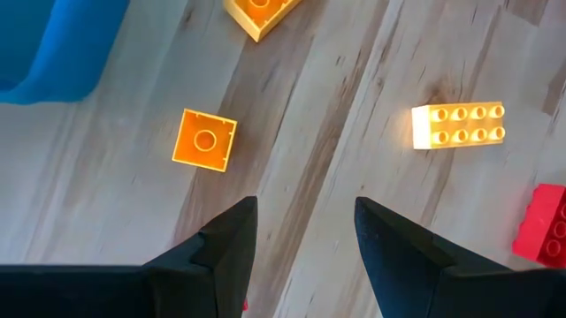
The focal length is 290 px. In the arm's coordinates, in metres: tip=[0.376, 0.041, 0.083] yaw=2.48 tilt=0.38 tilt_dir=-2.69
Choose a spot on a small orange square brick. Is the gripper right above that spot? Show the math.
Small orange square brick: at (203, 140)
Where the gripper would land: (275, 187)
Error right in the picture: about -0.048 m
Error up in the picture: about 0.032 m
Picture right, in the arm's axes = (cos(yaw), sin(yaw)) = (cos(2.48), sin(2.48)) = (-0.789, 0.614)
Picture up, in the arm's axes = (-sin(yaw), cos(yaw)) = (-0.614, -0.789)
Move = error right * picture right + error up * picture up = -0.048 * (-0.789, 0.614) + 0.032 * (-0.614, -0.789) = (0.018, -0.055) m
Target = tip + move = (0.376, 0.041) + (0.018, -0.055) = (0.394, -0.014) m
Length of the move = sqrt(0.018^2 + (-0.055)^2) = 0.058 m
Lined up (within 0.02 m)? 0.058 >= 0.02, so no
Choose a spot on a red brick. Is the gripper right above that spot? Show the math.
Red brick: at (544, 224)
Where the gripper would land: (275, 187)
Error right in the picture: about 0.215 m
Error up in the picture: about -0.033 m
Picture right, in the arm's axes = (cos(yaw), sin(yaw)) = (cos(2.48), sin(2.48)) = (-0.789, 0.614)
Picture up, in the arm's axes = (-sin(yaw), cos(yaw)) = (-0.614, -0.789)
Move = error right * picture right + error up * picture up = 0.215 * (-0.789, 0.614) + (-0.033) * (-0.614, -0.789) = (-0.149, 0.158) m
Target = tip + move = (0.376, 0.041) + (-0.149, 0.158) = (0.227, 0.199) m
Length of the move = sqrt((-0.149)^2 + 0.158^2) = 0.217 m
Lined up (within 0.02 m)? 0.217 >= 0.02, so no
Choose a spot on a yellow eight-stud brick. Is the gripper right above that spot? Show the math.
Yellow eight-stud brick: at (458, 125)
Where the gripper would land: (275, 187)
Error right in the picture: about 0.132 m
Error up in the picture: about 0.045 m
Picture right, in the arm's axes = (cos(yaw), sin(yaw)) = (cos(2.48), sin(2.48)) = (-0.789, 0.614)
Picture up, in the arm's axes = (-sin(yaw), cos(yaw)) = (-0.614, -0.789)
Move = error right * picture right + error up * picture up = 0.132 * (-0.789, 0.614) + 0.045 * (-0.614, -0.789) = (-0.132, 0.046) m
Target = tip + move = (0.376, 0.041) + (-0.132, 0.046) = (0.244, 0.087) m
Length of the move = sqrt((-0.132)^2 + 0.046^2) = 0.140 m
Lined up (within 0.02 m)? 0.140 >= 0.02, so no
